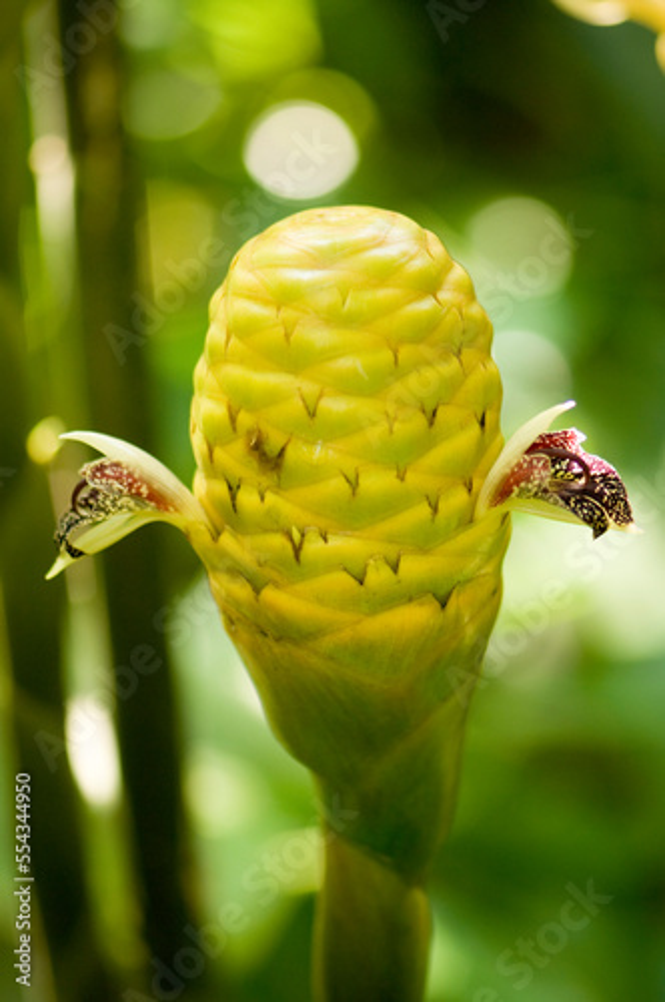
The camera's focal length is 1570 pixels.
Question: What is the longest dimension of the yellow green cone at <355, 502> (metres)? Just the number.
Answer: 0.145

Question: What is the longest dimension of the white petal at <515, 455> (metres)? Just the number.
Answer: 0.033

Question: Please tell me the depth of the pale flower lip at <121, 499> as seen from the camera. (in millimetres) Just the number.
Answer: 372

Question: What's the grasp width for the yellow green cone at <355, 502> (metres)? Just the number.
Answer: 0.058

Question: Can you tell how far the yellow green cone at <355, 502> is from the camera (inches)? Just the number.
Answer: 13.3

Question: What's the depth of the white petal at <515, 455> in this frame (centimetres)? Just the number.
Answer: 35.7

